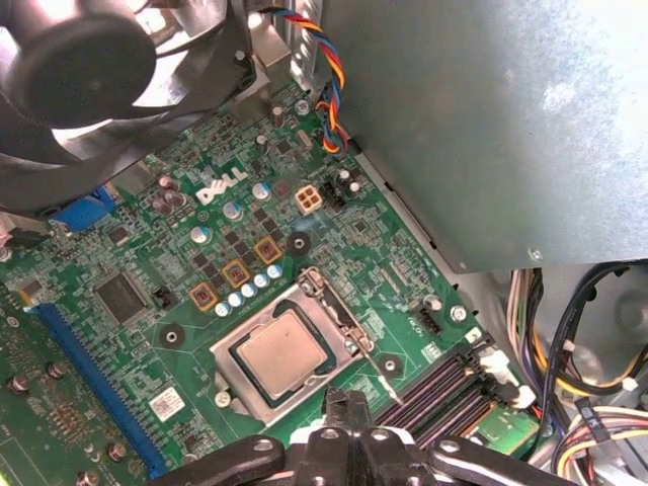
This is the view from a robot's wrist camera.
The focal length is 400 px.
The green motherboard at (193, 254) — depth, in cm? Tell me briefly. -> The estimated depth of the green motherboard at (193, 254) from the camera is 19.5 centimeters.
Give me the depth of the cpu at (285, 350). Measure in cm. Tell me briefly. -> From where the picture was taken, the cpu at (285, 350) is about 18.8 centimeters away.
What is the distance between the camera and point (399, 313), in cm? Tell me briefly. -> Point (399, 313) lies at roughly 20.2 centimeters from the camera.
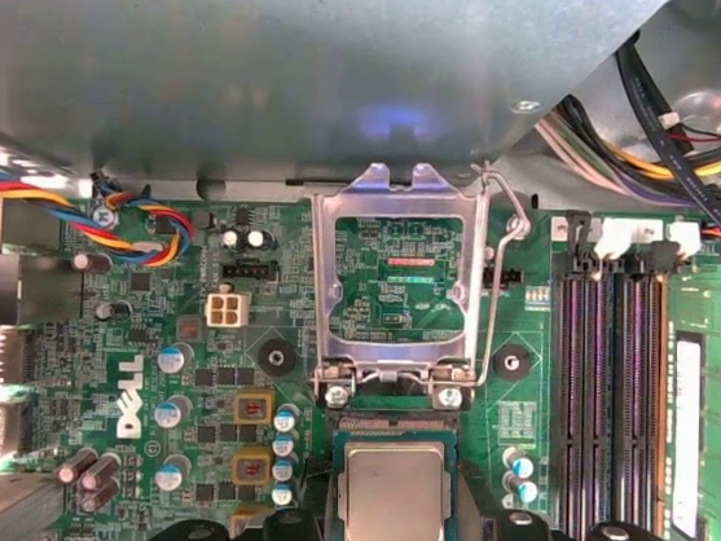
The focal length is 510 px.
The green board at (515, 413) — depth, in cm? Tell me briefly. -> The estimated depth of the green board at (515, 413) from the camera is 16.4 centimeters.
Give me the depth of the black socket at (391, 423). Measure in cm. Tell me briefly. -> From where the picture was taken, the black socket at (391, 423) is about 15.5 centimeters away.
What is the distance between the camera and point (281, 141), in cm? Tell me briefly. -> Point (281, 141) lies at roughly 12.8 centimeters from the camera.
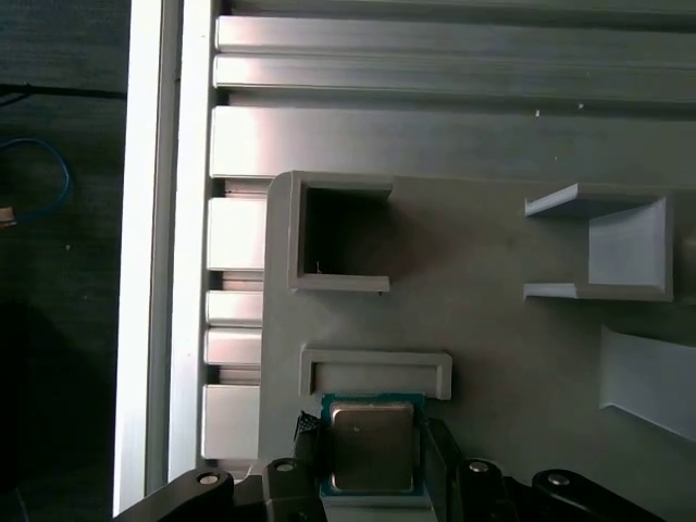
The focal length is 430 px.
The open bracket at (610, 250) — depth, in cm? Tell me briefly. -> The estimated depth of the open bracket at (610, 250) from the camera is 16.5 centimeters.
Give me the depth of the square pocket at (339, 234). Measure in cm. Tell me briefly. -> From where the picture was taken, the square pocket at (339, 234) is about 17.7 centimeters away.
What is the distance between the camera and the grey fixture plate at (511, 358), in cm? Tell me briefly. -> The grey fixture plate at (511, 358) lies at roughly 17.7 centimeters from the camera.
